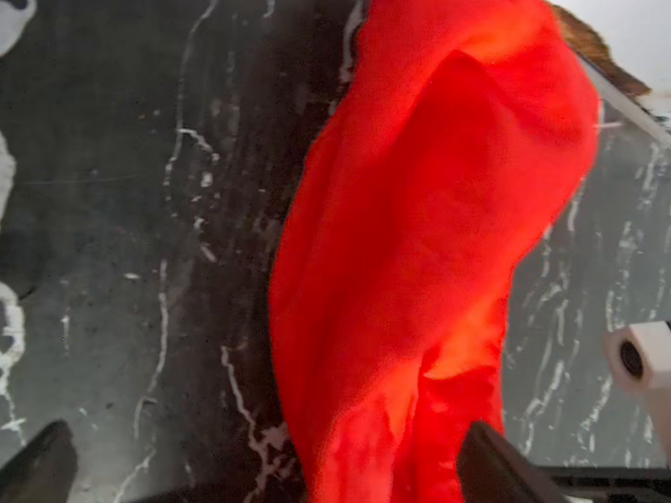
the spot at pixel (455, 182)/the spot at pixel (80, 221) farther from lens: the spot at pixel (455, 182)
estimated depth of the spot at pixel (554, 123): 15.9 cm
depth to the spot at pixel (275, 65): 14.3 cm
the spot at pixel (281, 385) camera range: 15.3 cm
